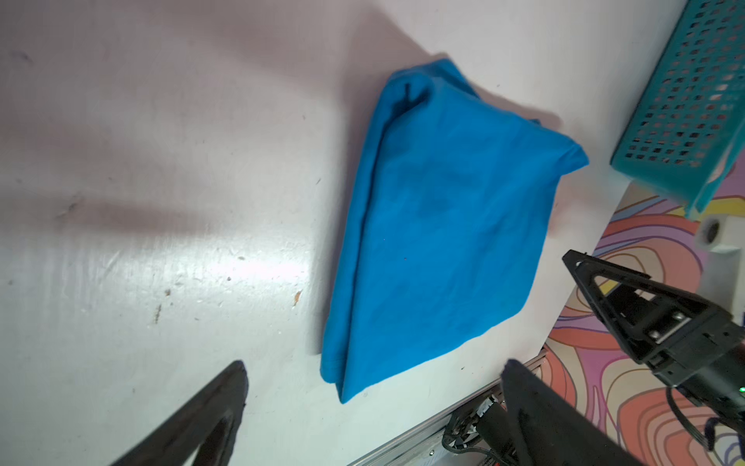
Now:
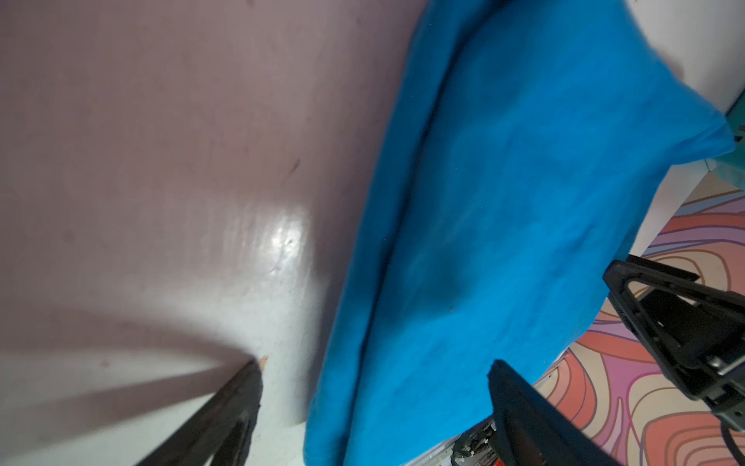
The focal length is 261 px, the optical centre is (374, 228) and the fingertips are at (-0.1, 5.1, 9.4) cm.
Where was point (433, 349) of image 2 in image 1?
[398, 291]
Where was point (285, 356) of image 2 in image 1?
[310, 295]
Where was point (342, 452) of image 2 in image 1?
[345, 359]
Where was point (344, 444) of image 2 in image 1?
[345, 354]
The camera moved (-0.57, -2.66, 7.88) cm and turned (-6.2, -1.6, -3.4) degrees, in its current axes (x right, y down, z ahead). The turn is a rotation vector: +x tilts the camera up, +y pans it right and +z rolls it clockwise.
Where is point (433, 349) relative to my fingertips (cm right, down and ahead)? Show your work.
Match in image 1: (398, 291)
Lens distortion: small
Without the rotation = (398, 291) rotated by (6.2, 1.6, 3.4) degrees = (402, 263)
Shift in y = 263 - 349 = -86 px
Pixels from centre = 263 - 228 = 35 px
Depth = (focal length · move down - pixels from centre · move ahead) / shift = (261 · (-2.66) - 35 · 7.88) / (-86) = (-694.26 - 275.8) / (-86) = -970.06 / (-86) = 11.3 cm
Right of the camera ≈ 2.6 cm
Down from the camera ≈ 4.9 cm
Offset = (right, down, depth) - fingertips = (2.6, 4.9, 11.3) - (-0.1, 5.1, 9.4) = (2.7, -0.2, 1.9) cm
Would the fingertips close on that exact spot? no
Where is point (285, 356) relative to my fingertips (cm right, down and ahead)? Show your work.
Match in image 1: (310, 295)
Lens distortion: small
Without the rotation = (310, 295) rotated by (6.2, 1.6, 3.4) degrees = (316, 262)
Shift in y = 262 - 356 = -94 px
Pixels from centre = 262 - 228 = 34 px
Depth = (focal length · move down - pixels from centre · move ahead) / shift = (261 · (-2.66) - 34 · 7.88) / (-94) = (-694.26 - 267.92) / (-94) = -962.18 / (-94) = 10.2 cm
Right of the camera ≈ -3.5 cm
Down from the camera ≈ 4.7 cm
Offset = (right, down, depth) - fingertips = (-3.5, 4.7, 10.2) - (-0.1, 5.1, 9.4) = (-3.4, -0.4, 0.8) cm
Would the fingertips close on that exact spot? maybe
